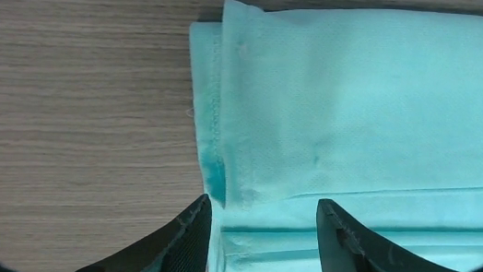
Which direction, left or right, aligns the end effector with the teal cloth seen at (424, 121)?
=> right
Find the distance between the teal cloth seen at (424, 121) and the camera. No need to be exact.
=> 19cm
